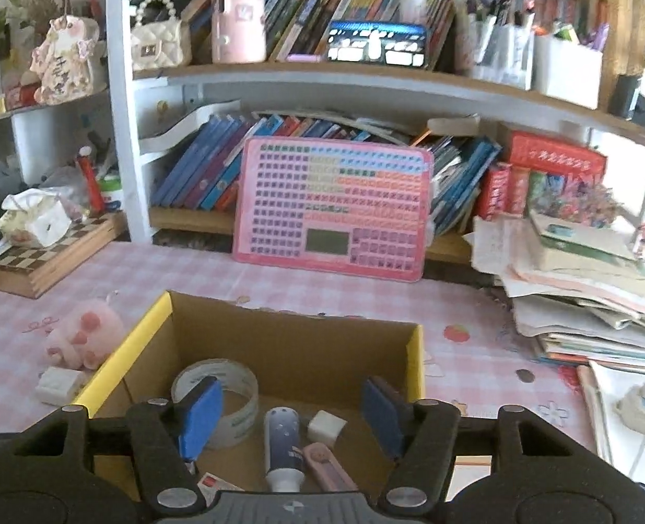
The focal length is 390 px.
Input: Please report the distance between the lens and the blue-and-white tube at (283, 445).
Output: Estimated at 30.3 centimeters.
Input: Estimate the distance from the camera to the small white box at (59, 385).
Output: 33.7 centimeters, roughly.
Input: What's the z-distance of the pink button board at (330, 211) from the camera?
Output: Roughly 63.0 centimeters.
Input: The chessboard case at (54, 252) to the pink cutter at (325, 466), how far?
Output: I'd say 57.7 centimeters.
